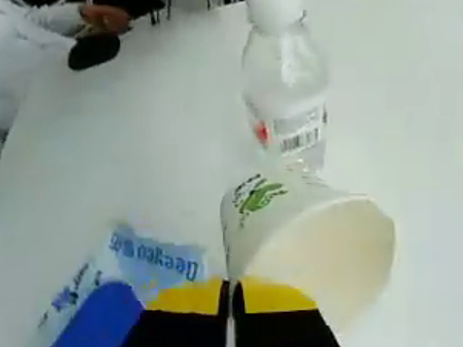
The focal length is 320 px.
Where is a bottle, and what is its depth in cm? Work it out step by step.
Position in the image: (285, 68)
Edge pixels: (243, 75), (326, 75)
Size in the image = 326 − 243 = 83 px
Real size ≈ 5.3 cm
Distance = focal length × real size / size in the image = 320 × 5.3 / 83 = 20.4 cm
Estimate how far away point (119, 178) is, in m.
0.332
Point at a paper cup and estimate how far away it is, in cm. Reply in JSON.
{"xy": [305, 234], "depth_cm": 10.9}
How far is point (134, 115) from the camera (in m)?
0.398
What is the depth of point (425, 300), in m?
0.189
